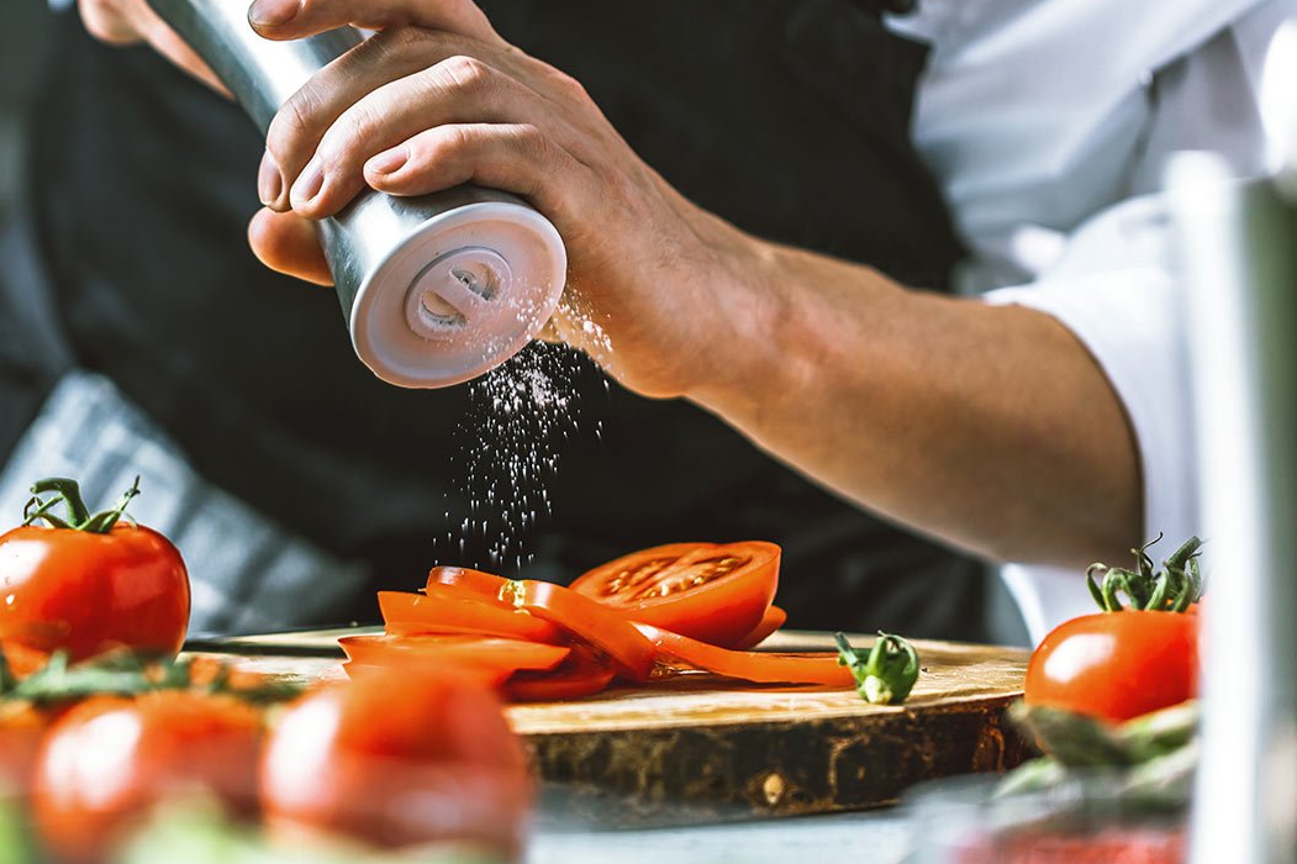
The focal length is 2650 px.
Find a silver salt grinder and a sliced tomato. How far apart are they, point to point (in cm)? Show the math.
Silver salt grinder: at (378, 243), depth ≈ 74.4 cm
Sliced tomato: at (555, 611), depth ≈ 78.9 cm
Gap across the image ≈ 11.9 cm
Depth gap = 78.9 - 74.4 = 4.5 cm
Distance = √(gap across the image² + depth gap²) = √(11.9² + 4.5²) = 12.7 cm
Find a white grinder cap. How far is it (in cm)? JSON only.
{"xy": [459, 295], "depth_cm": 75.3}
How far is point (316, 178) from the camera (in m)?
0.768
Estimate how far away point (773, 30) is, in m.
1.073
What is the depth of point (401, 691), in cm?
55.9
